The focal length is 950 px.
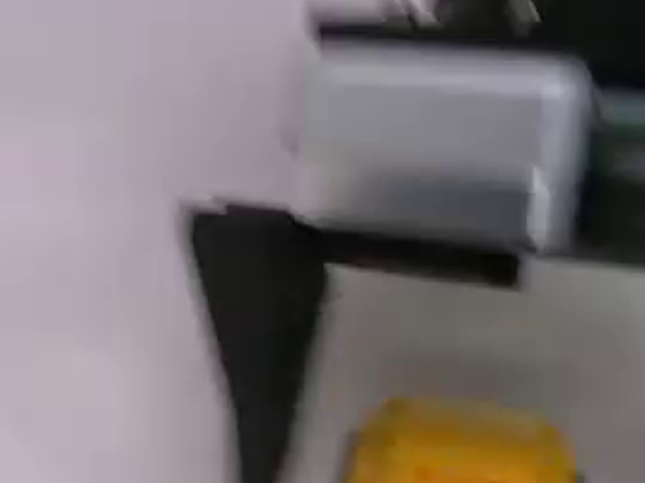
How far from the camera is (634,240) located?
18.4 centimetres

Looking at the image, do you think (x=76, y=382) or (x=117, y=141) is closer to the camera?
(x=76, y=382)

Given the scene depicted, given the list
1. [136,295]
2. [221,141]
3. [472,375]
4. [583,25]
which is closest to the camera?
[583,25]

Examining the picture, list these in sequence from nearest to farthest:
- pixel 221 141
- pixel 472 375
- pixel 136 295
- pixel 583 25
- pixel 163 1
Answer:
pixel 583 25 < pixel 472 375 < pixel 136 295 < pixel 221 141 < pixel 163 1

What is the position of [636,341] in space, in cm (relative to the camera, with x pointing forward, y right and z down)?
(29.1, 9.4, 3.1)

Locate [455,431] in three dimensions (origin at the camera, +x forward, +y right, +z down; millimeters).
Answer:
(231, 32, 47)

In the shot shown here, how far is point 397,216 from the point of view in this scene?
14.8 cm

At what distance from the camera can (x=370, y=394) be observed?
0.939 feet

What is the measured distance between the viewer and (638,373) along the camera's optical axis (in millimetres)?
285

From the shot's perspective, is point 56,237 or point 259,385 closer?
point 259,385

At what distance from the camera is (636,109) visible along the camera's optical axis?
0.195 metres

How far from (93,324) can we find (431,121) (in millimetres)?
193

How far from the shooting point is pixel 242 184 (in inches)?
13.21

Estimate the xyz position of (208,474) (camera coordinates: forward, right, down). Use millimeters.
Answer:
(273, -34, 69)

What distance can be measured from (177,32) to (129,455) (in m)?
0.179

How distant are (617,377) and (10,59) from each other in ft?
0.850

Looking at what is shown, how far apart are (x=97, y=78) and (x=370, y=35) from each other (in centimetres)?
24.1

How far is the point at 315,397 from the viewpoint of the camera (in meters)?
0.286

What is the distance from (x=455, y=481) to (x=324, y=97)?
0.110m

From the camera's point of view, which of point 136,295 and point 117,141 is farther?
point 117,141

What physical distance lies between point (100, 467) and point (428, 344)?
108mm

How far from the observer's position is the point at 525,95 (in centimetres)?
13.6

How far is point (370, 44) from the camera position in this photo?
0.149 metres
